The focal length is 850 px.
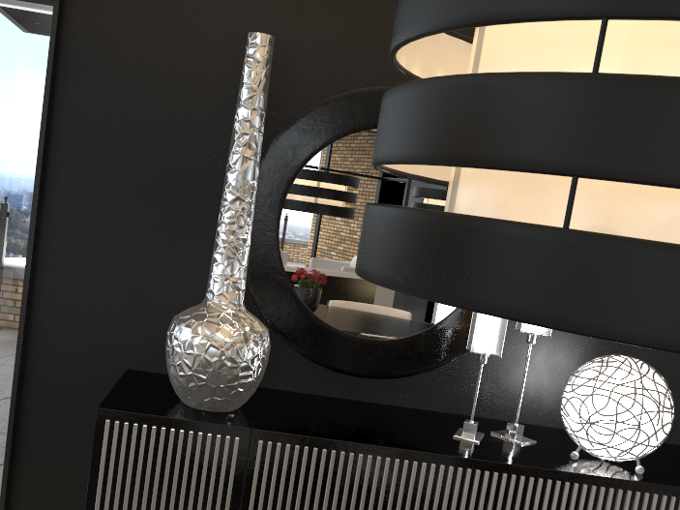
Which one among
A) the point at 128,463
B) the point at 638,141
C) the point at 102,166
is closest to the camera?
the point at 638,141

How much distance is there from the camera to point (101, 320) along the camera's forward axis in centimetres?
311

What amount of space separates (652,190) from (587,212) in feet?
0.15

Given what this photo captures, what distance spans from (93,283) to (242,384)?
79 cm

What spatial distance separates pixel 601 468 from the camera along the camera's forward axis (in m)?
2.80

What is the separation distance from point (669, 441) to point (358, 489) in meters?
1.41

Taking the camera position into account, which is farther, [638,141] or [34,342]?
[34,342]

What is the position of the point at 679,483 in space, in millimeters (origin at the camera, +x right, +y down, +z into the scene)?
(1086, 733, 2774)

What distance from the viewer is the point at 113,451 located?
2549mm

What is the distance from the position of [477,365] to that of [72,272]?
1.56m

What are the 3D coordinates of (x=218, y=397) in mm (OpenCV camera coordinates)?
(-386, 451, 2667)

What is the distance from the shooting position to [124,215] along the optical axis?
3095mm

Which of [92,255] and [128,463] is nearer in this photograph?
[128,463]

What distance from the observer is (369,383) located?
323cm

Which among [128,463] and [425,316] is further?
[425,316]

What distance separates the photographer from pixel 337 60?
10.3 ft

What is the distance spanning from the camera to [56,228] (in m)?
3.07

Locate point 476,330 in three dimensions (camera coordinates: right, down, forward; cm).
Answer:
(46, 25, 289)

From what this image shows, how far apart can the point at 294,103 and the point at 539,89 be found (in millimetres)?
2608

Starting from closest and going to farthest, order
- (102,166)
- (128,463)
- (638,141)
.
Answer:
1. (638,141)
2. (128,463)
3. (102,166)

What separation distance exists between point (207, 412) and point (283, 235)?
759 millimetres

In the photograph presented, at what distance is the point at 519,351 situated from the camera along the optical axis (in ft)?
10.7

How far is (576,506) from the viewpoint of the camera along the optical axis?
8.87 ft
